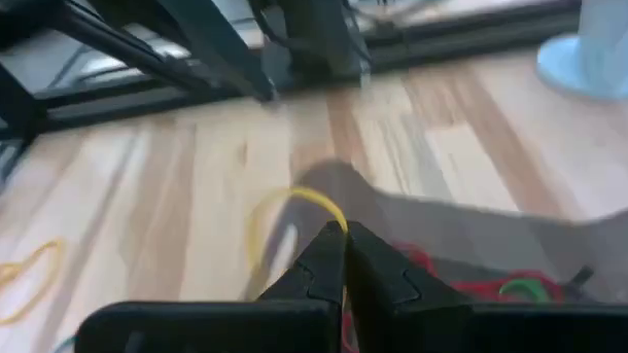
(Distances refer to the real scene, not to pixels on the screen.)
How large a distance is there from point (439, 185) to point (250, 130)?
20.0 cm

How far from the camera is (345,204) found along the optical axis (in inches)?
10.96

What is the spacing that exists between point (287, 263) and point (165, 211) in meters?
0.13

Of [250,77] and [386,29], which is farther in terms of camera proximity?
[386,29]

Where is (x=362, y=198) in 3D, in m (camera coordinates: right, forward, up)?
(0.041, 0.280, -0.018)

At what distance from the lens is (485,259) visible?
0.23m

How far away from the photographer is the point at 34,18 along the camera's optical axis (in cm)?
31.8

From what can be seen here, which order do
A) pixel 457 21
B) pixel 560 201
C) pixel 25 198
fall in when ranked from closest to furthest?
pixel 560 201 < pixel 25 198 < pixel 457 21

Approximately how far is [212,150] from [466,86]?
27.8 cm

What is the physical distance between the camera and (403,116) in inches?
13.40

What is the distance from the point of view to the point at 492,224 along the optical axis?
248 millimetres

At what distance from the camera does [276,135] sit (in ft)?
1.15

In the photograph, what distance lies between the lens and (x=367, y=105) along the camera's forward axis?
36.1 centimetres

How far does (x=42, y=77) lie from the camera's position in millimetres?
420

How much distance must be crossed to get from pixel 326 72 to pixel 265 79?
288mm

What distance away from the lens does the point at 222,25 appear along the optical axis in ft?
0.33

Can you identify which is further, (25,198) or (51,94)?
(51,94)

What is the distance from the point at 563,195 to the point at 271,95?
25.8cm

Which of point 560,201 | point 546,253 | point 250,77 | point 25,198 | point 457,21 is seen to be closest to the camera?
point 250,77

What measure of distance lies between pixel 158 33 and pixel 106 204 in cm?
25.6

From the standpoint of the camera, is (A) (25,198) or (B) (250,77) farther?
(A) (25,198)

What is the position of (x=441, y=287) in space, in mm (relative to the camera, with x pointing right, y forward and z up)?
(25, 65, -22)

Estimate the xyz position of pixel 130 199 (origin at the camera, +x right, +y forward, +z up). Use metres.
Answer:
(-0.177, 0.320, -0.022)
